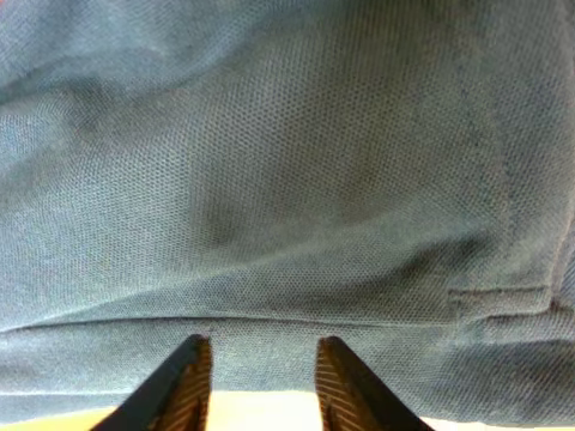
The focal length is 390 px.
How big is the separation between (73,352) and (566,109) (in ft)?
0.628

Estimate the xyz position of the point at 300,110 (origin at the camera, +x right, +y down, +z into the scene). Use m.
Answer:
(0.003, -0.029, 0.107)

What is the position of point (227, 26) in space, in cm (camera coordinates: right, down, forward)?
(-1.6, -5.1, 10.4)

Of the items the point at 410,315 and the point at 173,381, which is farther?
the point at 410,315

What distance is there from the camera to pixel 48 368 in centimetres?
16.3

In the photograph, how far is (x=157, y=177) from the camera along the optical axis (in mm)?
118

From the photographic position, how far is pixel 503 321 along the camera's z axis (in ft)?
0.461

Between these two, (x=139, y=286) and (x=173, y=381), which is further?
(x=139, y=286)

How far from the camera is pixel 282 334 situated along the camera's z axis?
14.8 cm

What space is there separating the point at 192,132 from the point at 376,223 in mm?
62

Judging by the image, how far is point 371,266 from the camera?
0.133 meters

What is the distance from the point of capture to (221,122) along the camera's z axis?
0.110 meters

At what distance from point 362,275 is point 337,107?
5.9 centimetres

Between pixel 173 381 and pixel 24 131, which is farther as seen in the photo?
pixel 24 131

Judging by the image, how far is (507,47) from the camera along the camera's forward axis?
0.100 m

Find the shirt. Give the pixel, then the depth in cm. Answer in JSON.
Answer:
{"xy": [243, 157], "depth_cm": 11.4}

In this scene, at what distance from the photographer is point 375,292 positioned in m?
0.136

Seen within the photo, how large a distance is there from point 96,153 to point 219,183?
0.040m
